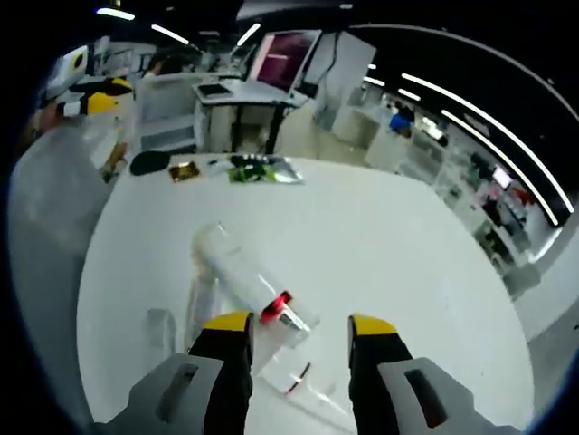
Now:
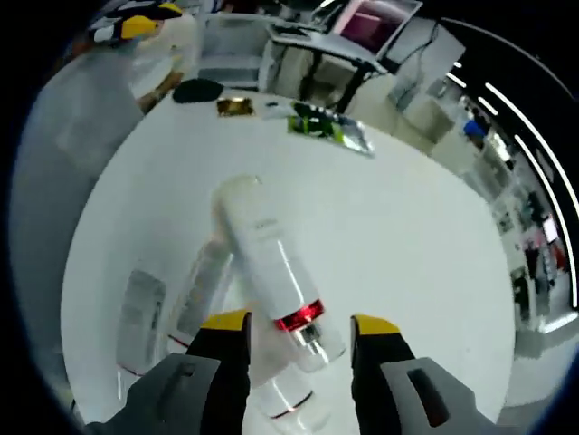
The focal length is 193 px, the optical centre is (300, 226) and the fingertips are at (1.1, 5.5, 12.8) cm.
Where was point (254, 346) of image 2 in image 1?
[255, 346]
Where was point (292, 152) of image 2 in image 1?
[238, 198]
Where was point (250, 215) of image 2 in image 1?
[222, 249]
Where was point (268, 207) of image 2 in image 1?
[233, 240]
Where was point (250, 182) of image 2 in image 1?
[215, 226]
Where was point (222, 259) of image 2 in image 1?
[211, 284]
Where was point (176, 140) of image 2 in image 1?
[146, 208]
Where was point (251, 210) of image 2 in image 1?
[222, 246]
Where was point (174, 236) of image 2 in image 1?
[167, 280]
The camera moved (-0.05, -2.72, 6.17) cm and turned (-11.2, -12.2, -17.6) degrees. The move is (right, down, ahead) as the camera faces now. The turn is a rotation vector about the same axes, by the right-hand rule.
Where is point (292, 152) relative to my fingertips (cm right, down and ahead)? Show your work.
Same point in image 1: (238, 198)
Lens distortion: small
Corrected for the turn = (238, 198) rotated by (11.2, 12.2, 17.6) degrees = (296, 148)
Shift in x = 296 - 292 = 4 px, too small to triangulate
Depth by eye ~ 25.1 cm
Right of the camera ~ -1.1 cm
Down from the camera ~ -10.1 cm
From the fingertips = (right, down, depth) - fingertips = (-1.1, -10.1, 25.1) - (1.1, 5.5, 12.8) = (-2.2, -15.6, 12.3) cm
Between the fingers? no
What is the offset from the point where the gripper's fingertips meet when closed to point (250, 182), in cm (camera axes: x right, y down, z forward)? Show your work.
Same point in image 1: (215, 226)
Lens distortion: too large to triangulate
Depth by eye ~ 15.7 cm
Right of the camera ~ -4.3 cm
Down from the camera ~ -3.7 cm
From the fingertips = (right, down, depth) - fingertips = (-4.3, -3.7, 15.7) - (1.1, 5.5, 12.8) = (-5.4, -9.2, 2.9) cm
Between the fingers? no
